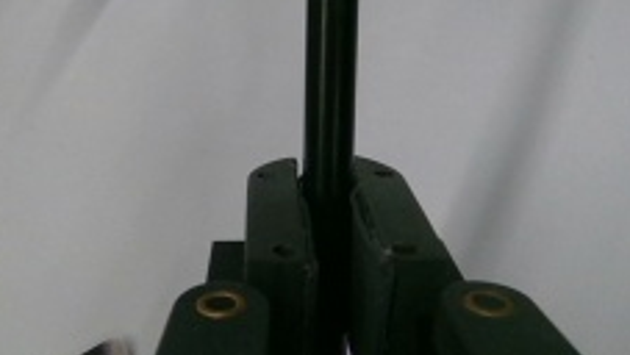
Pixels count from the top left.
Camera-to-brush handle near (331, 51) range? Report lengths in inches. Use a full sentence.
The distance from the camera to the brush handle near (331, 51) is 3.1 in.
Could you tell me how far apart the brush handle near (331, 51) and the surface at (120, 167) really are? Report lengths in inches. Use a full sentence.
Measured point to point, the brush handle near (331, 51) and the surface at (120, 167) are 5.6 in apart.
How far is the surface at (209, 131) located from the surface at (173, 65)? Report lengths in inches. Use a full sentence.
A straight line from the surface at (209, 131) to the surface at (173, 65) would be 1.3 in long.
